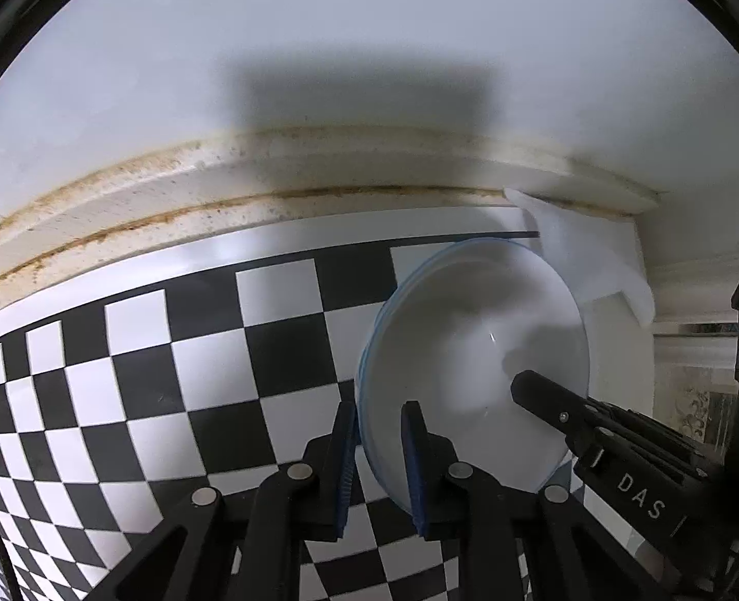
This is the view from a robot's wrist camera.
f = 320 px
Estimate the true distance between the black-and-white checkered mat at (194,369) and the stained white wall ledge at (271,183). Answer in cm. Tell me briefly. About 11.7 centimeters, straight-line.
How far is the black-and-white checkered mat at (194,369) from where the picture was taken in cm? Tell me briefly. Maybe 15.8 centimeters.
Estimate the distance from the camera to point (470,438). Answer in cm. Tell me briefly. About 14.6 centimeters.
